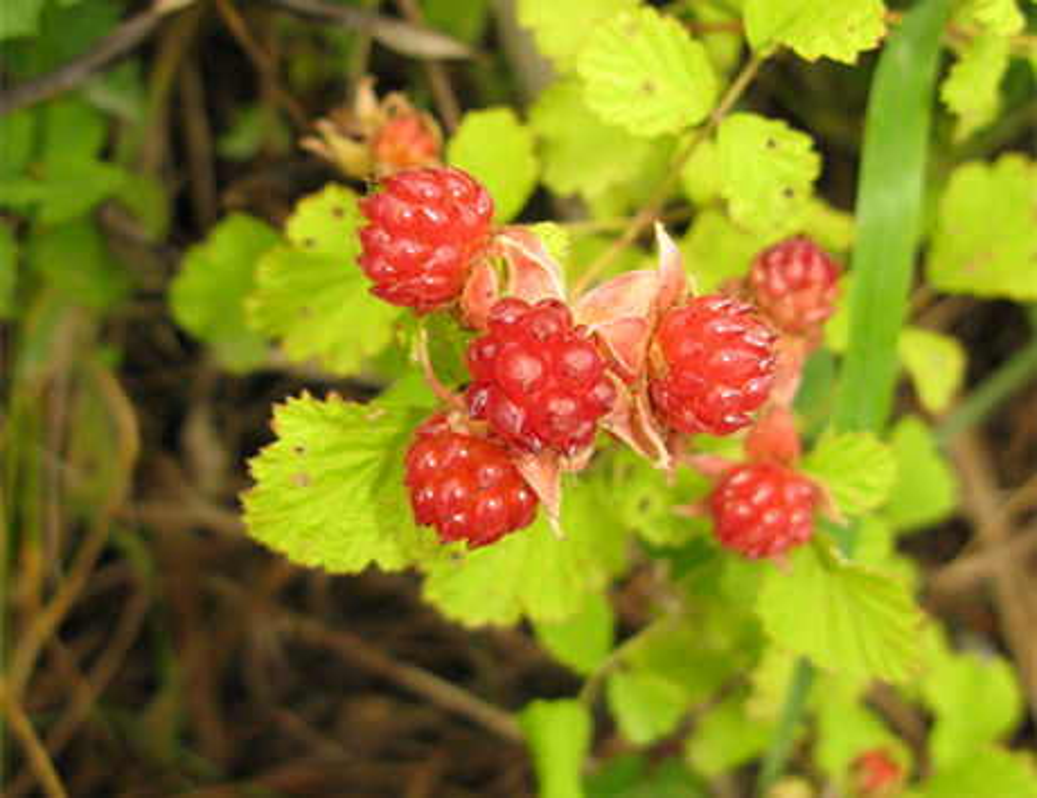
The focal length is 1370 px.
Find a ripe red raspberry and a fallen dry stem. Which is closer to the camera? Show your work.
Ripe red raspberry: pixel (537, 377), depth ≈ 11.6 cm
Fallen dry stem: pixel (391, 668), depth ≈ 23.0 cm
Comparison: 11.6 < 23.0
Answer: ripe red raspberry
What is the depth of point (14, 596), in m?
0.217
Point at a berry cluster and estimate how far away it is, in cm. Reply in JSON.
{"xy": [587, 366], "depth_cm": 11.7}
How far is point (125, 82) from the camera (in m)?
0.195
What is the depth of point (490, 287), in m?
0.125
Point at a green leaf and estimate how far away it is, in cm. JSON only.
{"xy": [533, 566], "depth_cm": 15.4}
